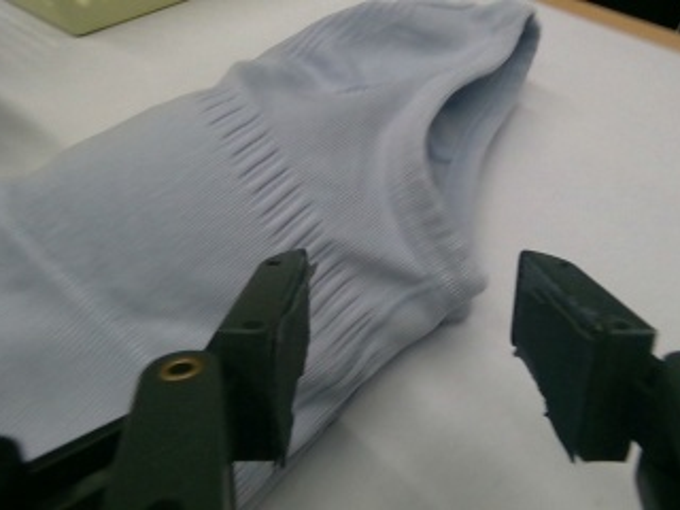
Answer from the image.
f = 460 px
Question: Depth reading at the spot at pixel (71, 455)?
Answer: The z-distance from the camera to the spot at pixel (71, 455) is 6.3 centimeters.

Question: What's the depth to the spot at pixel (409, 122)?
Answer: Along the camera's viewing axis, the spot at pixel (409, 122) is 17.9 centimeters out.

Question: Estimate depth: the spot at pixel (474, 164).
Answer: Measured from the camera, the spot at pixel (474, 164) is 22.1 centimeters away.

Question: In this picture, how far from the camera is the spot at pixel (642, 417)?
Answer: The spot at pixel (642, 417) lies at roughly 6.7 centimeters from the camera.

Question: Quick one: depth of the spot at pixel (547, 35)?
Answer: The picture puts the spot at pixel (547, 35) at a depth of 33.6 centimeters.

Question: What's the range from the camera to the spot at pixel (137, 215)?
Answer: The spot at pixel (137, 215) has a depth from the camera of 15.8 centimeters.

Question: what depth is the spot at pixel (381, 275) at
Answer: From the viewpoint of this photo, the spot at pixel (381, 275) is 15.6 centimeters away.

